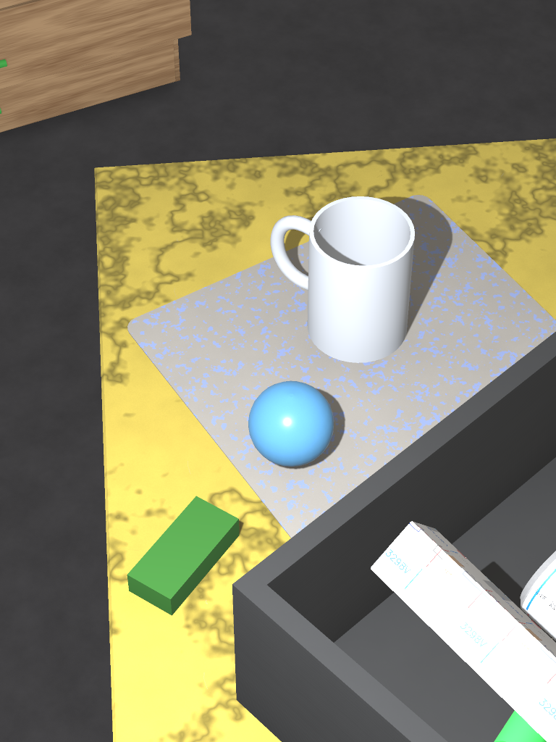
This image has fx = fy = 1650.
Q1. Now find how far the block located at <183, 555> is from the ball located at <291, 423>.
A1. 4 in

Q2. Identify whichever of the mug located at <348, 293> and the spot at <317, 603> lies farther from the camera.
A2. The mug located at <348, 293>

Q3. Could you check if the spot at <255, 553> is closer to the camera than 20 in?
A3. No

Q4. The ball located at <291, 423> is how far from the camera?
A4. 42 in

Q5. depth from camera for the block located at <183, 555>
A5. 41 in

